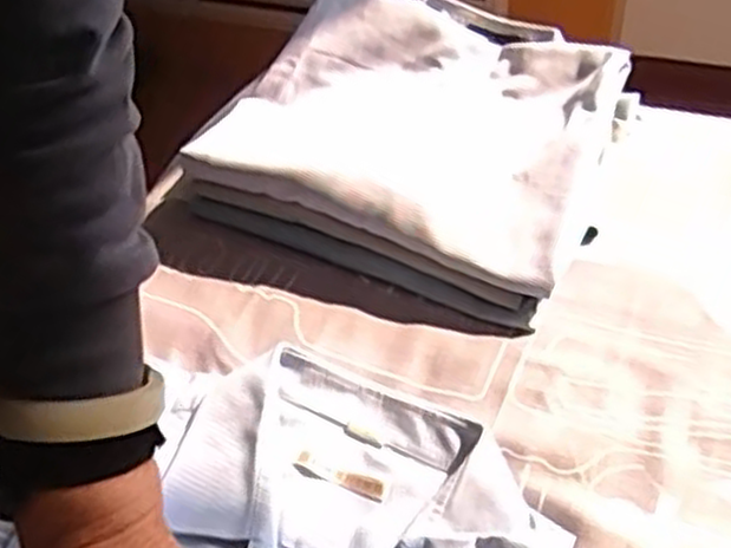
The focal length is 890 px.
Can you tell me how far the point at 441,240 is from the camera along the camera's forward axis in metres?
0.599

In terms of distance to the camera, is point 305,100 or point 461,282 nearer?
point 461,282

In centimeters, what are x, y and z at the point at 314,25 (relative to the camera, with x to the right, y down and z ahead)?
(-4.2, -20.7, 73.4)

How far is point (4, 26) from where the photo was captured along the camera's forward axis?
0.293 m

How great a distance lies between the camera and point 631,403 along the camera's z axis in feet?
1.798

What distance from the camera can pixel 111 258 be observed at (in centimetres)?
34.4

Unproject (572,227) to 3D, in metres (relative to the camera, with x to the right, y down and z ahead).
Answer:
(0.145, -0.033, 0.631)

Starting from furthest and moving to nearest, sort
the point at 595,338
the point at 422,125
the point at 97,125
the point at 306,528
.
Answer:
the point at 422,125, the point at 595,338, the point at 306,528, the point at 97,125

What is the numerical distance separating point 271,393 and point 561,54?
36.7cm

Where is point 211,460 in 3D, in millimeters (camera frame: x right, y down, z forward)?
(-89, 108, 519)

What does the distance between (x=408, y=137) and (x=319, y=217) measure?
0.389 ft

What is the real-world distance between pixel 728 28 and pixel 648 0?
0.439ft

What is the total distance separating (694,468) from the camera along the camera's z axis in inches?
20.27

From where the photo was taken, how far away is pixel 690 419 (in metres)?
0.536

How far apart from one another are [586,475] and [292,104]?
371 mm

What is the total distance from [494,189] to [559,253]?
2.48 inches

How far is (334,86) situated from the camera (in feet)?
2.375

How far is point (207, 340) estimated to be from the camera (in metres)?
0.591

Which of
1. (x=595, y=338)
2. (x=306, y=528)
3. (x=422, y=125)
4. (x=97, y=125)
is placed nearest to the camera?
(x=97, y=125)

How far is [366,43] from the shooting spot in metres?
0.739

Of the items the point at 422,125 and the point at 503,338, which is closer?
the point at 503,338

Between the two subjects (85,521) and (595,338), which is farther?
(595,338)

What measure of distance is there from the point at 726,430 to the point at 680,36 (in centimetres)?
113.1
